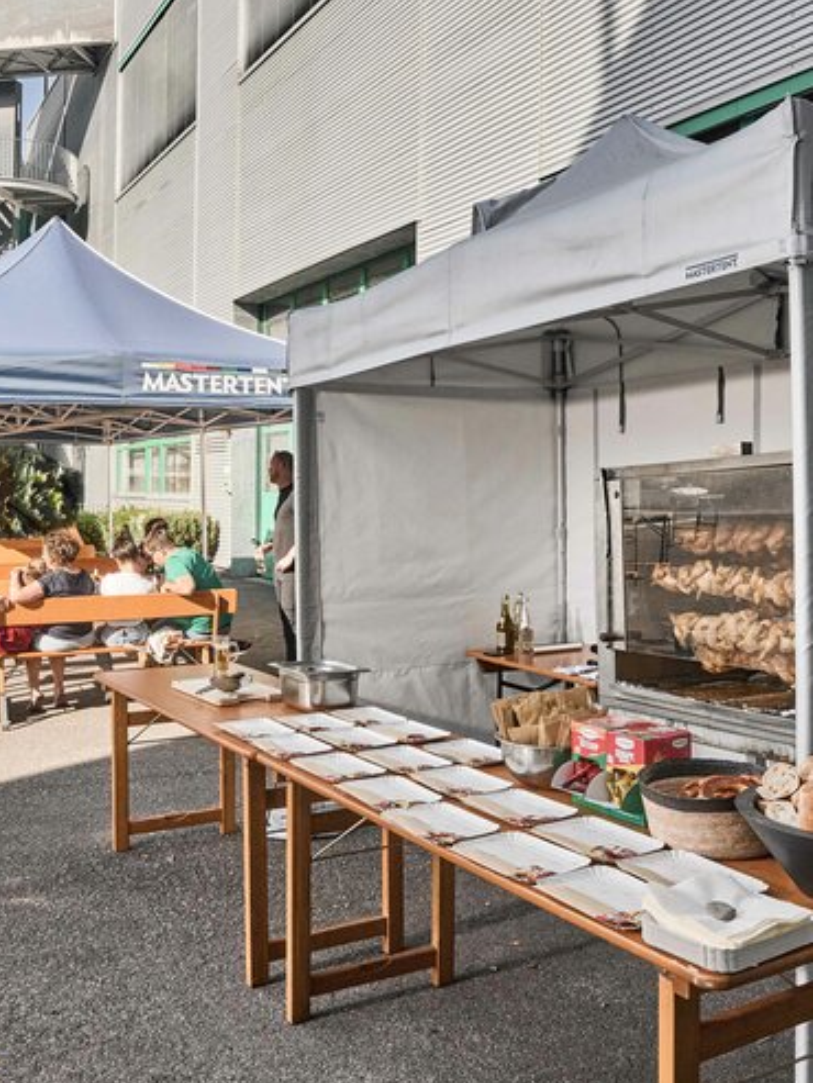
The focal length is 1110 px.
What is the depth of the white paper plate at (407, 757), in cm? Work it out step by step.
Edge pixels: (365, 758), (448, 760)
Real size ≈ 24.4 cm
Size in the image = √((448 - 365)² + (760 - 758)²) = 83 px
Depth = focal length × real size / size in the image = 1110 × 24.4 / 83 = 326.3 cm
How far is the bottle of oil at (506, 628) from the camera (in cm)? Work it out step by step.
Edge pixels: (505, 594), (507, 654)
Real size ≈ 32.4 cm
Size in the image = √((507 - 505)² + (654 - 594)²) = 60 px
Depth = focal length × real size / size in the image = 1110 × 32.4 / 60 = 599.4 cm
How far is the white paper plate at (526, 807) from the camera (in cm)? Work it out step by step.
Edge pixels: (461, 800), (577, 813)
Real size ≈ 29.2 cm
Size in the image = √((577 - 461)² + (813 - 800)²) = 117 px
Depth = focal length × real size / size in the image = 1110 × 29.2 / 117 = 277.0 cm
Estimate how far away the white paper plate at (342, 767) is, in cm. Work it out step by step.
Edge pixels: (291, 762), (382, 770)
Real size ≈ 26.0 cm
Size in the image = √((382 - 291)² + (770 - 762)²) = 91 px
Depth = focal length × real size / size in the image = 1110 × 26.0 / 91 = 317.1 cm
